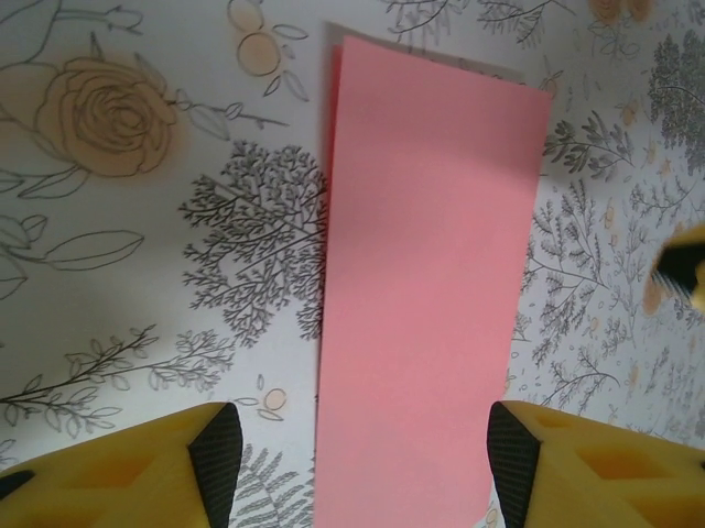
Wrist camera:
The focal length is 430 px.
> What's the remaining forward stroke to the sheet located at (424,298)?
roughly 3.1 in
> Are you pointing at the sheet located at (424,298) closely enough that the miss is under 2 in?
yes
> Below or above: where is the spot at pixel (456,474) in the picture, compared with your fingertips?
below
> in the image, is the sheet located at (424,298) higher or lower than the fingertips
higher
